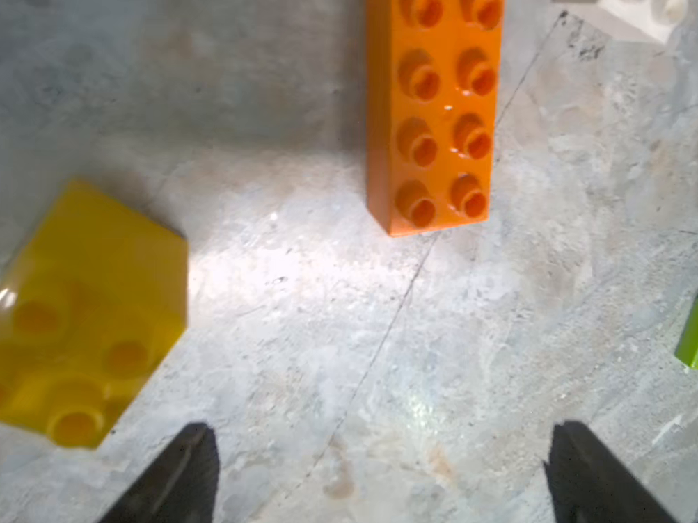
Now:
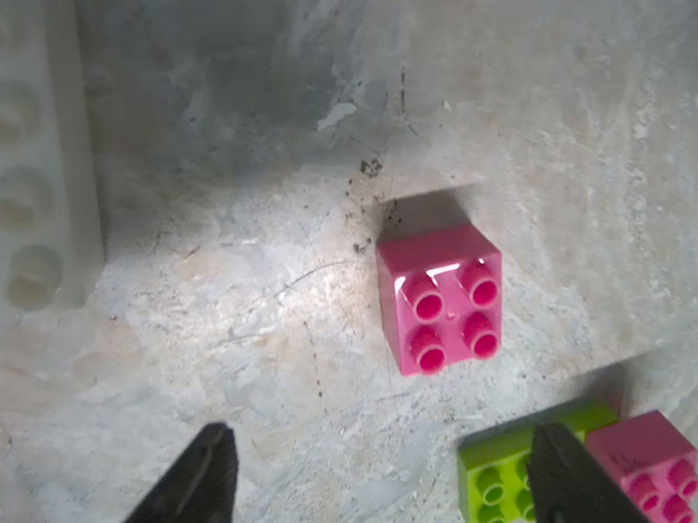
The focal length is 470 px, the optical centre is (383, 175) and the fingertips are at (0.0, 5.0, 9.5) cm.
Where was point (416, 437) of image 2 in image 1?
[682, 274]
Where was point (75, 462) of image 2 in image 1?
[519, 198]
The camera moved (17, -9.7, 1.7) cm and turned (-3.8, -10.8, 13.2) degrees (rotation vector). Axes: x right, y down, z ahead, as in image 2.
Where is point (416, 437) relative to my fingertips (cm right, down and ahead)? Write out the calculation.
Same point in image 1: (682, 274)
Lens distortion: small
Without the rotation = (682, 274) rotated by (3.8, 10.8, -13.2) degrees = (836, 163)
Parallax in x = 836 - 416 = 420 px
Pixels from centre = 836 - 383 = 453 px
Depth = (focal length * move right - pixels from centre * move ahead) / parallax = (470 * 17 - 453 * 1.7) / 420 = (7990 - 770.1) / 420 = 7219.9 / 420 = 17.2 cm
Right of the camera ≈ 1.2 cm
Down from the camera ≈ 9.0 cm
From the fingertips = (right, down, depth) - fingertips = (1.2, 9.0, 17.2) - (0.0, 5.0, 9.5) = (1.2, 4.0, 7.7) cm
Between the fingers? no
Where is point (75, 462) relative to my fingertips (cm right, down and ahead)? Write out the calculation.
Same point in image 1: (519, 198)
Lens distortion: small
Without the rotation = (519, 198) rotated by (3.8, 10.8, -13.2) degrees = (619, 123)
Parallax in x = 619 - 75 = 544 px
Pixels from centre = 619 - 383 = 236 px
Depth = (focal length * move right - pixels from centre * move ahead) / parallax = (470 * 17 - 236 * 1.7) / 544 = (7990 - 401.2) / 544 = 7588.8 / 544 = 14.0 cm
Right of the camera ≈ -9.2 cm
Down from the camera ≈ 8.0 cm
From the fingertips = (right, down, depth) - fingertips = (-9.2, 8.0, 14.0) - (0.0, 5.0, 9.5) = (-9.2, 3.0, 4.5) cm
Between the fingers? no
